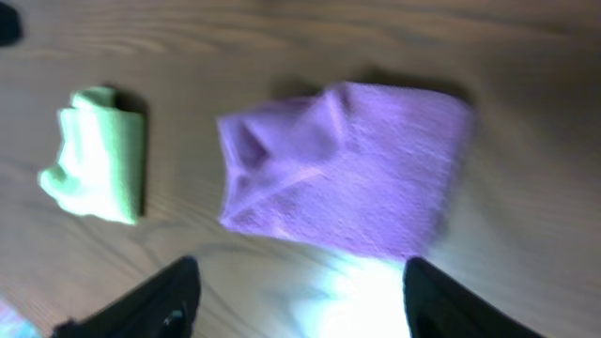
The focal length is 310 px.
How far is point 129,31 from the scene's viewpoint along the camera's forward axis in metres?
0.377

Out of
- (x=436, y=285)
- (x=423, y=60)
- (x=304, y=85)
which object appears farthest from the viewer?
(x=304, y=85)

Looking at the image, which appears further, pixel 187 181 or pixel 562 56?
pixel 187 181

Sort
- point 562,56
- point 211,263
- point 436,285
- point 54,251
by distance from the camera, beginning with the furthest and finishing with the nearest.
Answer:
point 54,251
point 211,263
point 562,56
point 436,285

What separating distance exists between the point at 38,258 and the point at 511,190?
65.3 cm

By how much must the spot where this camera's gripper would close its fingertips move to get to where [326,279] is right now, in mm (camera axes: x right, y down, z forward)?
(23, 54, 148)

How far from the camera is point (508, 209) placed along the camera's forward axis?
18.3 centimetres

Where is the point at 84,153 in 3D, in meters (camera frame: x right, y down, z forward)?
(-0.253, -0.017, 0.359)

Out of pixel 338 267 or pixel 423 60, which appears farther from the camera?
pixel 338 267

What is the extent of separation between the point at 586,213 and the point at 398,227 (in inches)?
3.98

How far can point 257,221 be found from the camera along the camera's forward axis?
0.684 ft

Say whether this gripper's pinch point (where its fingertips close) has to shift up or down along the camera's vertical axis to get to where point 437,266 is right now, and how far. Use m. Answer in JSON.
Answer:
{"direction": "down", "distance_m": 0.031}

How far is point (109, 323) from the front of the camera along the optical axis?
0.056 m

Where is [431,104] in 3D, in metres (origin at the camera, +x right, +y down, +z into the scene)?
(0.079, -0.037, 0.179)

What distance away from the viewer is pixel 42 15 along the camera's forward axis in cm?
49.4

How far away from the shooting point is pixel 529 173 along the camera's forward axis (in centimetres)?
17.9

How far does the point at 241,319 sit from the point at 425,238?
0.193 meters

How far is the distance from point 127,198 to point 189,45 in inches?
7.16

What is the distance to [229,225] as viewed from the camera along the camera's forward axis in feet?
0.697

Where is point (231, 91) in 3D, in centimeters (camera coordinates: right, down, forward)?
(-6.4, -7.3, 29.3)

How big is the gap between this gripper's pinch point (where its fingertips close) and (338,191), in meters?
0.100

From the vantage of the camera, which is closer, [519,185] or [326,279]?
[519,185]

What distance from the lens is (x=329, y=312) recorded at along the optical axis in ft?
0.792

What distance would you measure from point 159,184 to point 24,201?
0.365 meters

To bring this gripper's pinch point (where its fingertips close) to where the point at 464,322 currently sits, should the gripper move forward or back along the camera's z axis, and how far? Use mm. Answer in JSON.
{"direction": "back", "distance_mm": 34}

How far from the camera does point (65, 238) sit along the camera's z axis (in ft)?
1.485

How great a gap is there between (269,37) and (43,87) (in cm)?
44.5
